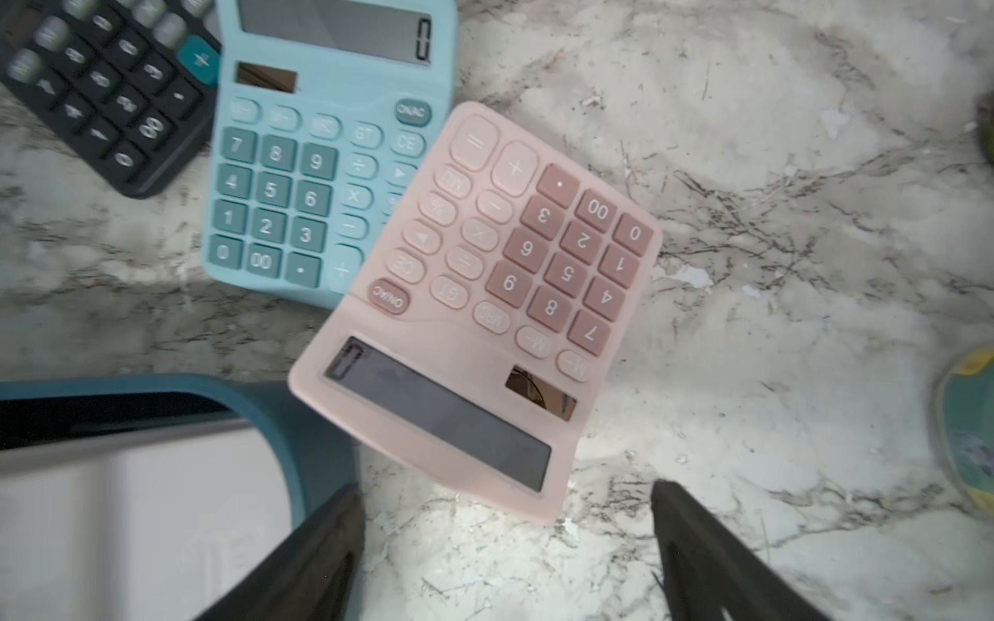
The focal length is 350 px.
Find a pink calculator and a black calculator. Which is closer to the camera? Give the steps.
Pink calculator: pixel (461, 354), depth ≈ 13.8 cm
Black calculator: pixel (112, 68), depth ≈ 18.1 cm
Compare the depths: 13.8 < 18.1
Closer: pink calculator
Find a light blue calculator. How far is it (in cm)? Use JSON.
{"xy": [336, 78], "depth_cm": 16.5}
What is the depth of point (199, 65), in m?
0.182
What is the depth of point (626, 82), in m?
0.189
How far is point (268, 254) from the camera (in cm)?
17.1
